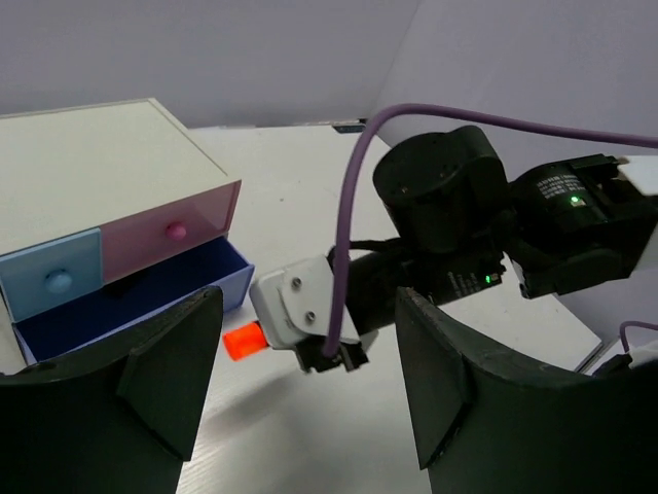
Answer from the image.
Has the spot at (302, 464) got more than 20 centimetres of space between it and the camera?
yep

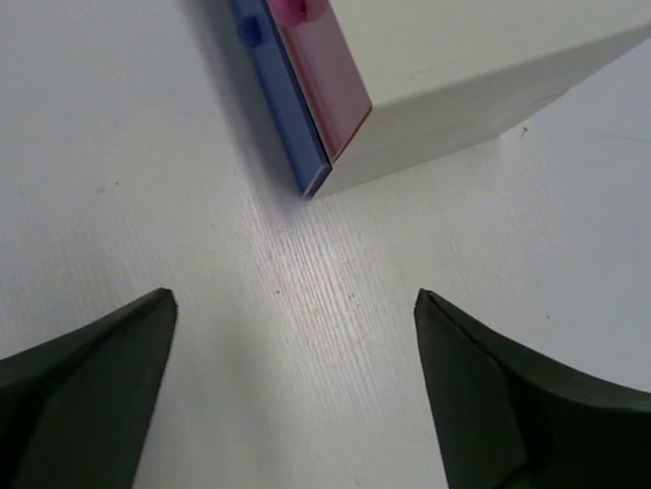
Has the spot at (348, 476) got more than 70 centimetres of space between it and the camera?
nope

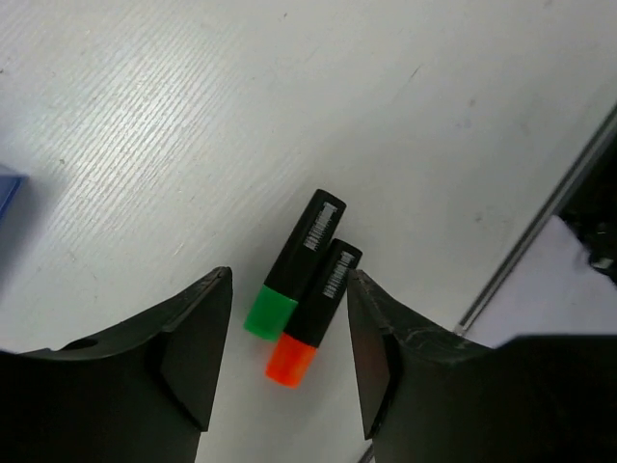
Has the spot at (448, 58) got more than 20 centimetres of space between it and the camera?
yep

